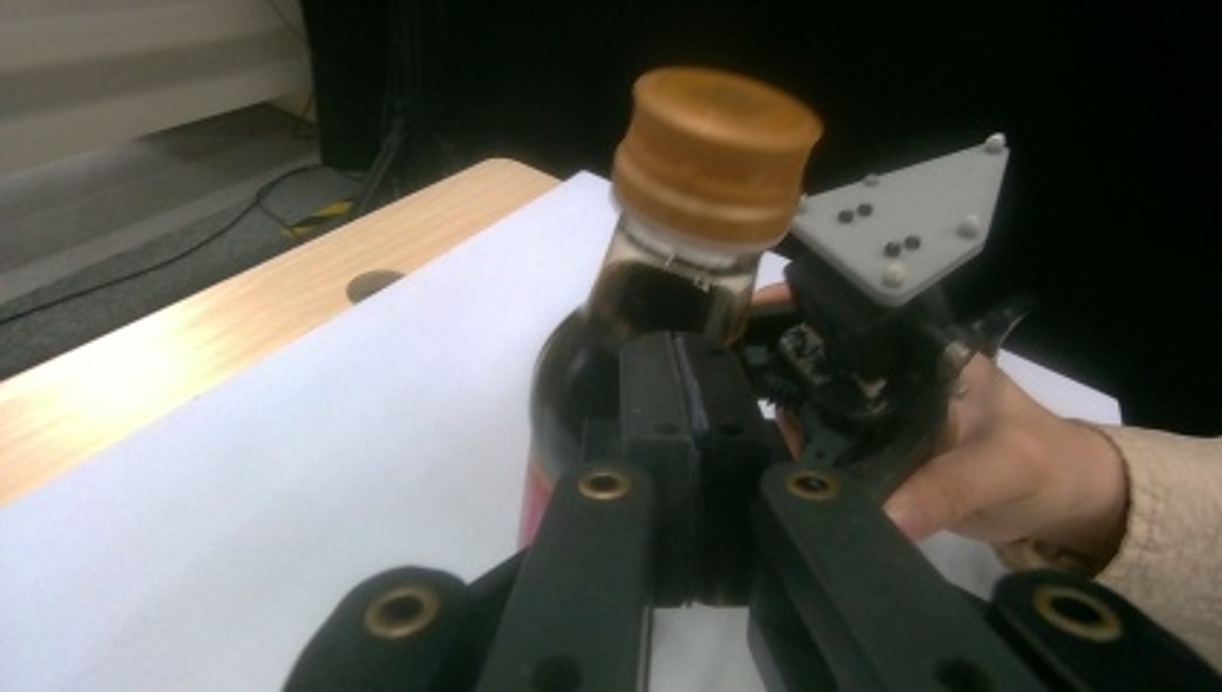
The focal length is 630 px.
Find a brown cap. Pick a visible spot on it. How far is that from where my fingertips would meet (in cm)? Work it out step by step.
Where the fingertips would meet: pixel (664, 387), depth ≈ 11.4 cm
Brown cap: pixel (724, 136), depth ≈ 11.2 cm
Forward = object depth − fingertip depth = 11.2 − 11.4 = -0.2 cm
Right of the fingertips ≈ 1.1 cm
Down from the fingertips ≈ -4.5 cm
Distance = √(forward² + right² + down²) = √((-0.2)² + 1.1² + (-4.5)²) = 4.6 cm
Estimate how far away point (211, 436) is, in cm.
32.2
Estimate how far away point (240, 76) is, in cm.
150.6
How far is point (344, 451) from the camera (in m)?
0.331
